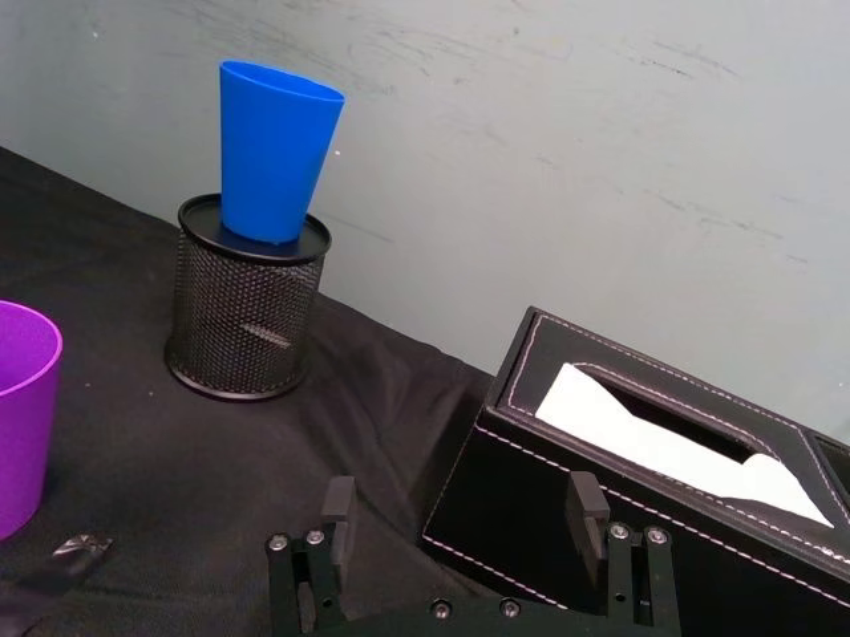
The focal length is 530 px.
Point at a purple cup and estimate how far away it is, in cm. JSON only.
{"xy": [20, 413], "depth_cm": 17.2}
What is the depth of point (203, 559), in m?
0.219
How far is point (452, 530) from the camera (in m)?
0.246
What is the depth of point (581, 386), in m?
0.257
